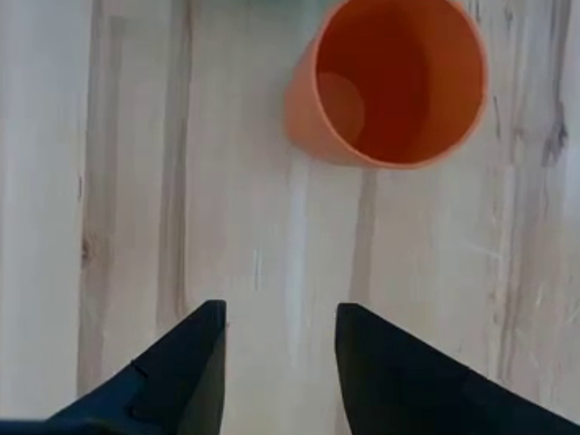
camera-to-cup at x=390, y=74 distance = 12 in
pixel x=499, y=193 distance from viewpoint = 14 in
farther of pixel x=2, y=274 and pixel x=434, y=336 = Pixel x=434, y=336
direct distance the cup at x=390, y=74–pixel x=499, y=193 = 5 in
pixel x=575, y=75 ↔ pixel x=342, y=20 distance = 8 in
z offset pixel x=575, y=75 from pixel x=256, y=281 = 2 in
